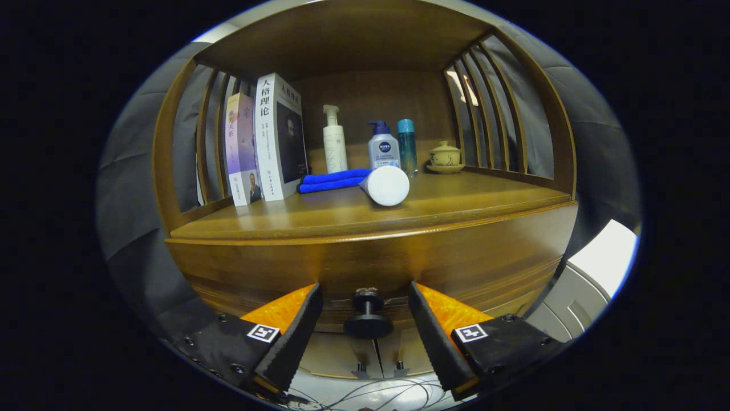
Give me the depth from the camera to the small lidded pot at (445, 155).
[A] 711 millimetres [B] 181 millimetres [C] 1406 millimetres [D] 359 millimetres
D

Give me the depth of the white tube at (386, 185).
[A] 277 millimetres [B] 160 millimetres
B

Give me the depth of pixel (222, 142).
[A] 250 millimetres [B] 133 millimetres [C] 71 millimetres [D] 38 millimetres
A

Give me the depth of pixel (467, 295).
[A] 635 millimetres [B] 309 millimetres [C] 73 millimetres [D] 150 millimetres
D

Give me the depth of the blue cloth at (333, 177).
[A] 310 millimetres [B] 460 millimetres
A

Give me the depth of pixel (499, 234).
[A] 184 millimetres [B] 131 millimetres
B

